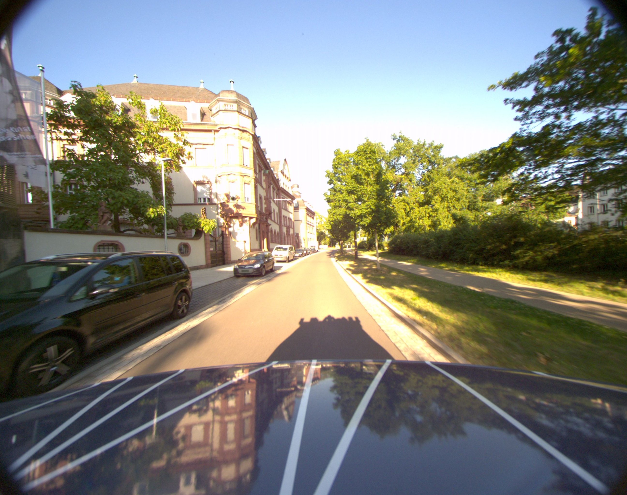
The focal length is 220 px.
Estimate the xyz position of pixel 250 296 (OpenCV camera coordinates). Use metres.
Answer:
(-2.36, 1.72, 8.07)

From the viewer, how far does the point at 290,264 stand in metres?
22.7

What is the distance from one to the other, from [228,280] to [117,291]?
8.53m

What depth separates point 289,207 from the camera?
57.4 meters

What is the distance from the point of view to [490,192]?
52.5 meters

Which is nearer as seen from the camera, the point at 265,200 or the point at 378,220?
the point at 378,220

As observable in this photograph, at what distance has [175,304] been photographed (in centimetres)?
508

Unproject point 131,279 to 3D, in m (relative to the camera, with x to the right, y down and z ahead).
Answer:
(-3.32, 0.54, 4.00)

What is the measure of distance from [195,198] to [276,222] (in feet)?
72.6

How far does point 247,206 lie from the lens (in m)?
24.9

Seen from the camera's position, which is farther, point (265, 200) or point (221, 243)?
point (265, 200)

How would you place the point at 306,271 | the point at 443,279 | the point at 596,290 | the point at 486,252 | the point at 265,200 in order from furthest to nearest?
the point at 265,200 → the point at 306,271 → the point at 486,252 → the point at 443,279 → the point at 596,290

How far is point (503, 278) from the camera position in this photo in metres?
7.48

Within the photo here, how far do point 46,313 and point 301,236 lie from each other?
7376 centimetres

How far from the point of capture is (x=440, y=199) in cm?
2794

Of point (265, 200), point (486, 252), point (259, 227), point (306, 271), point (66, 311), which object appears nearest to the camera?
point (66, 311)

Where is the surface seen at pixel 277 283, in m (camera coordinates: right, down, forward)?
(-1.85, 1.66, 10.83)

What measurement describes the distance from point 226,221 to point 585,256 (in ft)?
78.7

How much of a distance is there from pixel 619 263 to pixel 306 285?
10.5 meters

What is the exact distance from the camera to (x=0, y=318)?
2.53 meters

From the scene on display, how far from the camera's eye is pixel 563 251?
26.5 ft

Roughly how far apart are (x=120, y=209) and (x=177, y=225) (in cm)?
400

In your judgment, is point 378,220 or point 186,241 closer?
point 378,220
